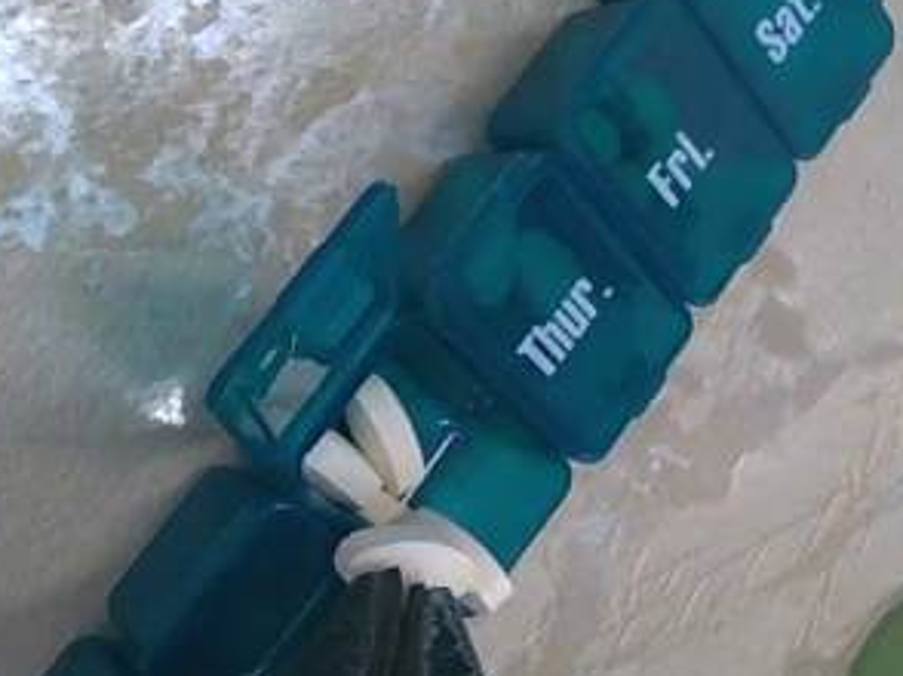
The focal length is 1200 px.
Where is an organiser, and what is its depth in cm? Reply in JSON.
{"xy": [628, 90], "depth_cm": 16.2}
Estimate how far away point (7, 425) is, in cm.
15.1
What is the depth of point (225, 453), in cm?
16.7
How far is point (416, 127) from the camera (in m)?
0.172
